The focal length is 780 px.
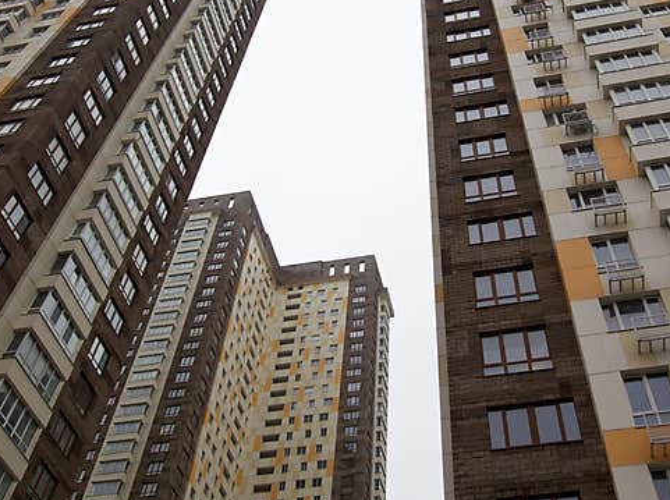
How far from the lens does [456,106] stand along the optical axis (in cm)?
3946

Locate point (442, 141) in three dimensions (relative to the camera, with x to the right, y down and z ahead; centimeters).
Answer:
(531, -536, 3760)

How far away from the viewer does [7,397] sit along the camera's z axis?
3651 centimetres

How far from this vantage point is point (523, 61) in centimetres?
3815

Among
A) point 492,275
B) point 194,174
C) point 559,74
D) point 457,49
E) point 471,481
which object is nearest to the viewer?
point 471,481

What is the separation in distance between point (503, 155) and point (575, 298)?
11.3 m

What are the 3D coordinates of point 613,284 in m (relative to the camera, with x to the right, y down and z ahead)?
(9.48, 1.17, 25.73)

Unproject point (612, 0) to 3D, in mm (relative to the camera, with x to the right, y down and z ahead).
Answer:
(14710, -13223, 39558)

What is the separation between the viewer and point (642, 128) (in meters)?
31.0

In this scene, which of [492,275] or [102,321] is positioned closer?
[492,275]

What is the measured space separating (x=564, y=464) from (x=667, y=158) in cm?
1290

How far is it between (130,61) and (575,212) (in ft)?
118

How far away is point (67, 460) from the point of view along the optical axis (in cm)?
4017

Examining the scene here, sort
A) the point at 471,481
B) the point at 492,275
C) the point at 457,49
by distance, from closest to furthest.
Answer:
1. the point at 471,481
2. the point at 492,275
3. the point at 457,49

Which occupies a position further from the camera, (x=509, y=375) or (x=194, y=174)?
(x=194, y=174)

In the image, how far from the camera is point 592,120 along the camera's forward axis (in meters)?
33.2

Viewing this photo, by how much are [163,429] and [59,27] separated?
43.0 m

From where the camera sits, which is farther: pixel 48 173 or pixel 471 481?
pixel 48 173

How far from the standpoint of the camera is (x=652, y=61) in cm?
3446

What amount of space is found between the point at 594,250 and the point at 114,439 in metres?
61.2

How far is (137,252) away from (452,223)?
24.0m

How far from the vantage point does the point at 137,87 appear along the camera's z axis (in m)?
54.4

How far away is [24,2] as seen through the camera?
58.6m
